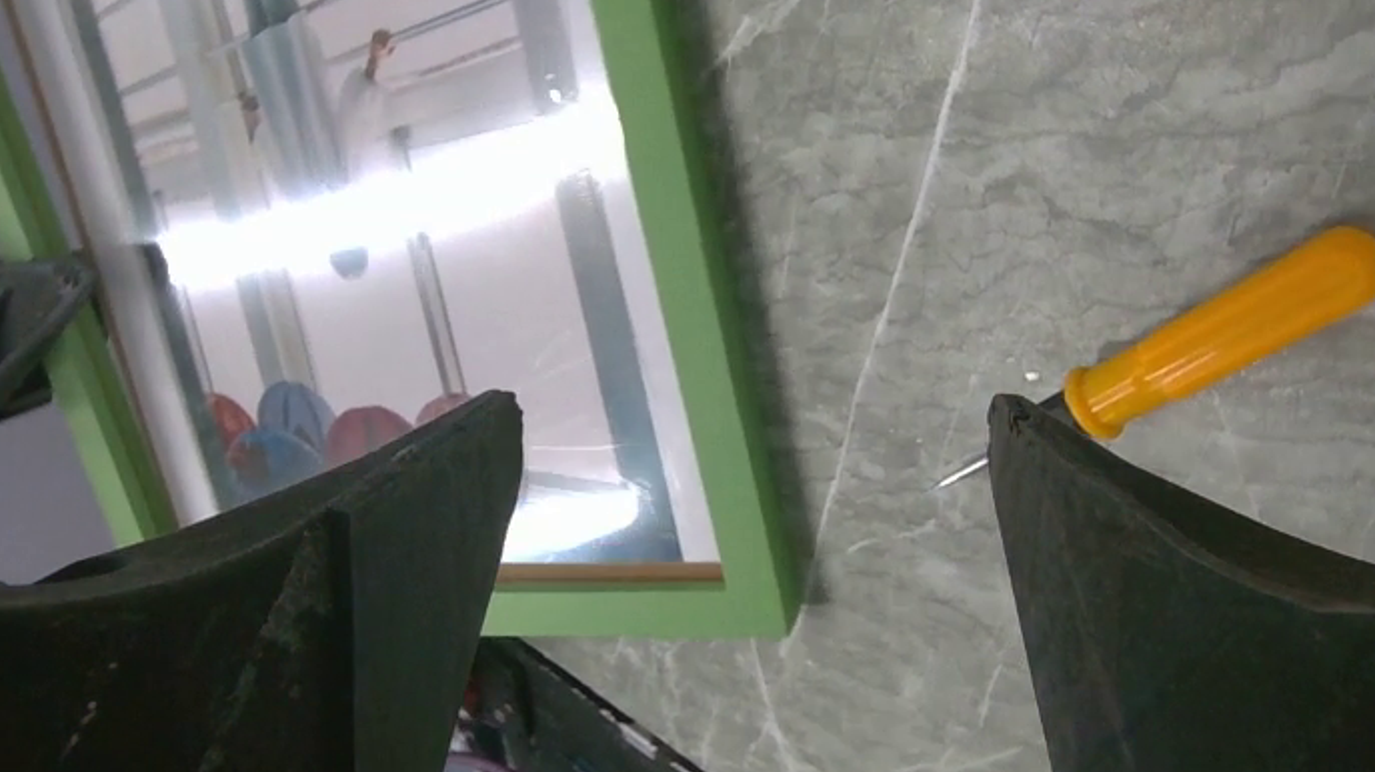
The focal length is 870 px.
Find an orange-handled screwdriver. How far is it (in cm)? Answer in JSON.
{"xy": [1319, 285], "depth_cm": 17.0}
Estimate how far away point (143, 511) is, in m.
0.411
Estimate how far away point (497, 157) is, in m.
0.327
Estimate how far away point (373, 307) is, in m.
0.375
